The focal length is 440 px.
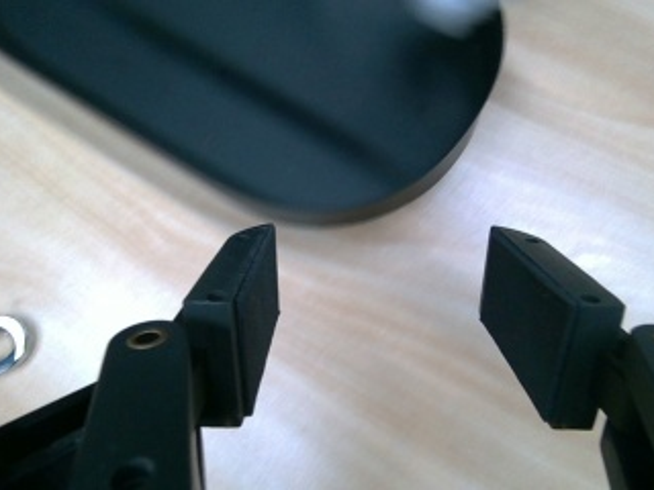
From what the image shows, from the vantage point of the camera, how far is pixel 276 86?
0.21 metres

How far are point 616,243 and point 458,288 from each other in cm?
6.9

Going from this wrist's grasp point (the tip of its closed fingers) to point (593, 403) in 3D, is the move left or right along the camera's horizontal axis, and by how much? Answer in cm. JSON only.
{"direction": "right", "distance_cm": 3.4}

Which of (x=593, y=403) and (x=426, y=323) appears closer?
(x=593, y=403)

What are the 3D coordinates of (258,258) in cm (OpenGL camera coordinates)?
(-1.4, -0.3, -9.4)

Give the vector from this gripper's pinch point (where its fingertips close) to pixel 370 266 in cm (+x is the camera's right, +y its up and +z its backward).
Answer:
(0.6, -0.1, -8.1)

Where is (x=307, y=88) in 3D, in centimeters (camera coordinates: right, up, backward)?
(-0.9, 7.4, -21.0)

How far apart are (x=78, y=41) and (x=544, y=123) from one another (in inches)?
9.16

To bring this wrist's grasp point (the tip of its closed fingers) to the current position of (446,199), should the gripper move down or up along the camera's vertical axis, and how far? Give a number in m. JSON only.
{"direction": "up", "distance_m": 0.029}

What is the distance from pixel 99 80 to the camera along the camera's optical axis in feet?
0.74

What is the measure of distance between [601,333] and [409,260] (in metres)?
0.12

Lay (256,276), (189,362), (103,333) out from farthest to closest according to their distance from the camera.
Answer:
1. (103,333)
2. (256,276)
3. (189,362)

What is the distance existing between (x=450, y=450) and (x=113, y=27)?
0.26 metres

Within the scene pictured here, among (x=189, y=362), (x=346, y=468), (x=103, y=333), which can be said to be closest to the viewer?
(x=189, y=362)

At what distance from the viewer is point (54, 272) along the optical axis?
0.21 m

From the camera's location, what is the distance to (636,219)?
0.602 feet

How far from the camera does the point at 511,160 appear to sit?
0.19 metres

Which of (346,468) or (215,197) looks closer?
(346,468)

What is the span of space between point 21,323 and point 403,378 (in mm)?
173

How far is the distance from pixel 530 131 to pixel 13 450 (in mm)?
206

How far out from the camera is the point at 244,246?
9.8cm

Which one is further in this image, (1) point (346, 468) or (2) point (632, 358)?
(1) point (346, 468)

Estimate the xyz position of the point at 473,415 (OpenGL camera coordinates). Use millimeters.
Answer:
(59, -69, -176)

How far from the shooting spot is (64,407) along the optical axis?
68mm

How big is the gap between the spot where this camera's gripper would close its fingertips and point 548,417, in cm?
4.8

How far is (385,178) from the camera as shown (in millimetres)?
197

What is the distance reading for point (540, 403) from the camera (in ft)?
0.27
